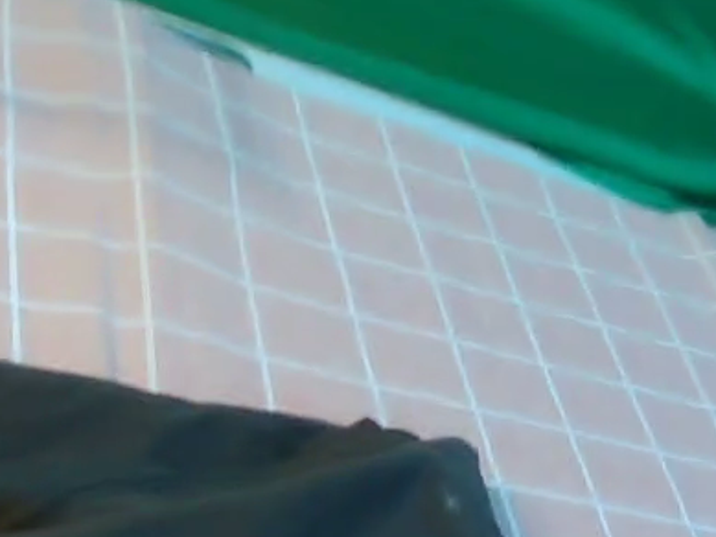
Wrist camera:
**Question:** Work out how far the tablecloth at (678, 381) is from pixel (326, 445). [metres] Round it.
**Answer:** roughly 0.25 meters

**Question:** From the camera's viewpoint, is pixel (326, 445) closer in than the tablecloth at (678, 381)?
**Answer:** yes

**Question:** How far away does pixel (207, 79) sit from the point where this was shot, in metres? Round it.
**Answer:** 0.78 meters or so.

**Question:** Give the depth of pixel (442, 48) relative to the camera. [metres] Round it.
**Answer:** Somewhere near 0.86 meters.

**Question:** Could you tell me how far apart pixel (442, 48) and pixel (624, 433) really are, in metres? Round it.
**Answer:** The distance is about 0.24 meters.

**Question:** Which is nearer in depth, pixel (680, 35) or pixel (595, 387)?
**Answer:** That's pixel (595, 387).

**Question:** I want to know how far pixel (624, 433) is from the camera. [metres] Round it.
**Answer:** Looks like 0.73 meters.

